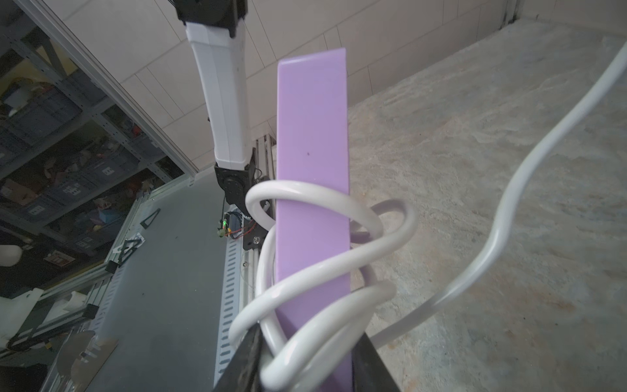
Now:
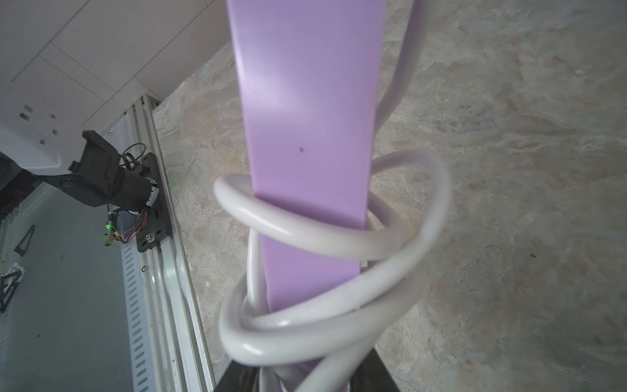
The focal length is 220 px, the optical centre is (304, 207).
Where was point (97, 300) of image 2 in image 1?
[198, 279]
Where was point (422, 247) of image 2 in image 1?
moved
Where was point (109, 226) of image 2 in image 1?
[224, 222]
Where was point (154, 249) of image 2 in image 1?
[255, 250]
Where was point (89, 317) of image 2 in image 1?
[188, 291]
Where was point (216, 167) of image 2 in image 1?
hidden
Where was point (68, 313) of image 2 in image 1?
[171, 283]
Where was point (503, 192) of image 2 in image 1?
out of view
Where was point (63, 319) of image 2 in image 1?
[166, 287]
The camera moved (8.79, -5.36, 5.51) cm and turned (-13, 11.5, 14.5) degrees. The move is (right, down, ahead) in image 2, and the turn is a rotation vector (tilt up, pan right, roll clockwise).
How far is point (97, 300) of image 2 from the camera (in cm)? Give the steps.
Same point in image 1: (198, 279)
Lens distortion: small, but non-square pixels can throw off triangulation
Depth by eye ≈ 41.4 cm
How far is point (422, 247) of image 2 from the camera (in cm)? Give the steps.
Same point in image 1: it moved, so can't triangulate
Depth by eye ≈ 6.9 cm
